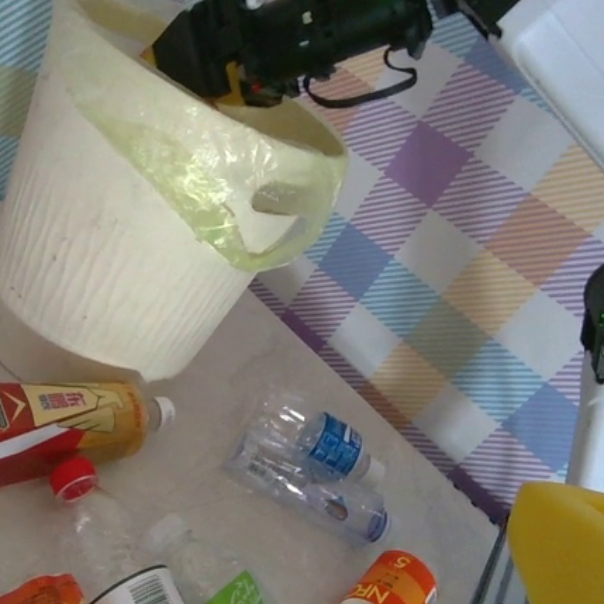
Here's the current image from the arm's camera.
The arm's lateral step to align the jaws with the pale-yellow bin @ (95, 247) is 9.7 centimeters to the left.
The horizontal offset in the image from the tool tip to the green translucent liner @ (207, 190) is 1.3 centimeters to the left.
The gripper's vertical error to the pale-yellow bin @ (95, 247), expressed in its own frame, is 6.8 centimeters down.
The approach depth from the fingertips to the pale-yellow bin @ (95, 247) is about 31.6 centimeters.
